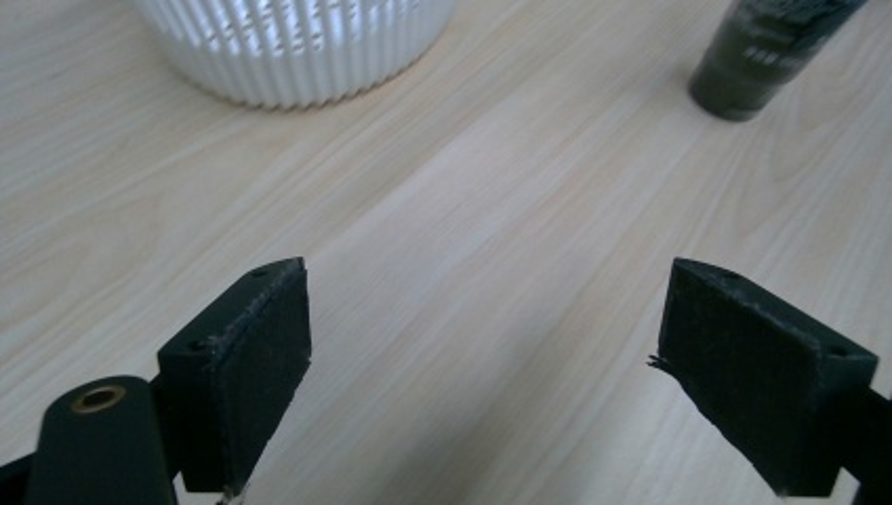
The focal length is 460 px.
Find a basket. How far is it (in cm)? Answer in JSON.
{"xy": [276, 53], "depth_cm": 17.5}
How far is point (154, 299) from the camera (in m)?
0.160
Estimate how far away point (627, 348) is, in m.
0.161
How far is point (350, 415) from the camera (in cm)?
14.6
